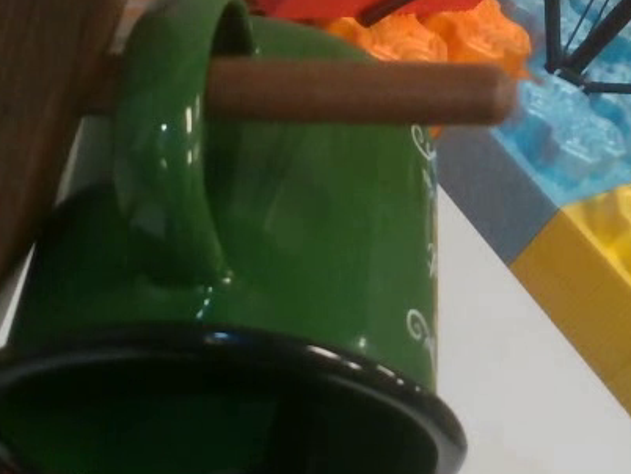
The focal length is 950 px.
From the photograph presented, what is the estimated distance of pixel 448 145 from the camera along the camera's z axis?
37.45 inches

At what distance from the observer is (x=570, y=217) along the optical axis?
2.865 feet

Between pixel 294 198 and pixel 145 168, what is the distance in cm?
3.7

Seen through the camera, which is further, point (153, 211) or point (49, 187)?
point (49, 187)

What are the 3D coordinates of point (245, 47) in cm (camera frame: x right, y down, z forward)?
(-1.2, -3.4, 17.1)

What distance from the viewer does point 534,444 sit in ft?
1.720

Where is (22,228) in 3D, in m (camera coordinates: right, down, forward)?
(-0.047, -0.001, 0.156)

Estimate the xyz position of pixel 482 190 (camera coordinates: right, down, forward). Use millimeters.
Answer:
(166, -46, 936)

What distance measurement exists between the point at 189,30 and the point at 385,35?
0.733 metres

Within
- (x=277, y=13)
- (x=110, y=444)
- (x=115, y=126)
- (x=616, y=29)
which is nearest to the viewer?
(x=115, y=126)

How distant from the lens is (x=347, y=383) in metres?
0.146

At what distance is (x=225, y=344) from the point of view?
0.462ft

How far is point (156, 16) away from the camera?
0.476 ft

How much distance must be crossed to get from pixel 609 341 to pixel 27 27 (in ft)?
2.661

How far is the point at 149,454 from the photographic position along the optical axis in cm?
20.7

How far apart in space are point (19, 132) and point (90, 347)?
33 mm

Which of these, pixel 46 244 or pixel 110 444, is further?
pixel 110 444

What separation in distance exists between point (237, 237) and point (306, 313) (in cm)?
1.7

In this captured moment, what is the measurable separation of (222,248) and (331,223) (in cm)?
2.4

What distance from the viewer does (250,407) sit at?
0.708 feet

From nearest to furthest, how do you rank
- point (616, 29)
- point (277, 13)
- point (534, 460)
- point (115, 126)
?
point (115, 126), point (534, 460), point (277, 13), point (616, 29)

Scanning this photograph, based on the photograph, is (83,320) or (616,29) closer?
(83,320)

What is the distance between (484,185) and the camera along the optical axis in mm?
933
